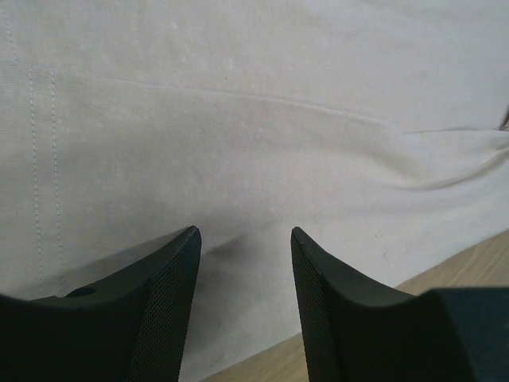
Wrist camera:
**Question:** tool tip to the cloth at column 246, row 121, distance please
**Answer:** 6.3 cm, roughly.

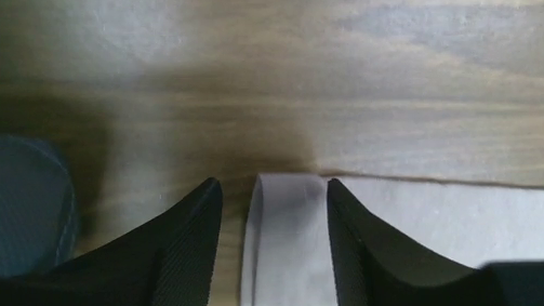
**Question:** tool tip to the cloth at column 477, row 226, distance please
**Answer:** 9.6 cm, roughly.

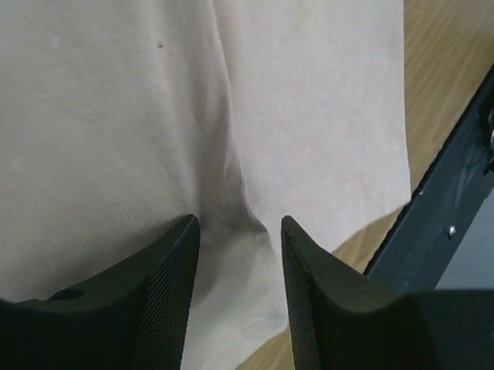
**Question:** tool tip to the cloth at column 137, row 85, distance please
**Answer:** 6.3 cm, roughly.

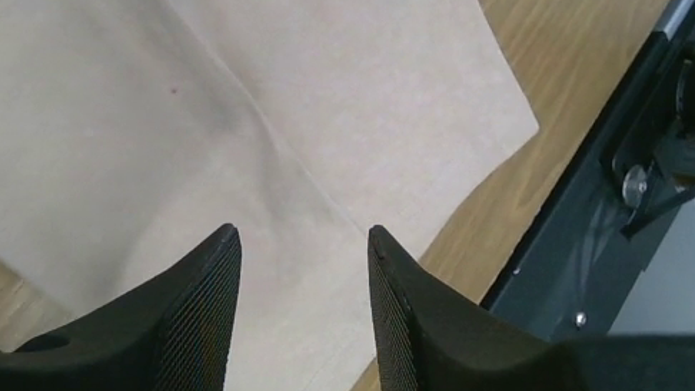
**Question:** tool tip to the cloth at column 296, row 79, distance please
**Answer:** 9.4 cm, roughly.

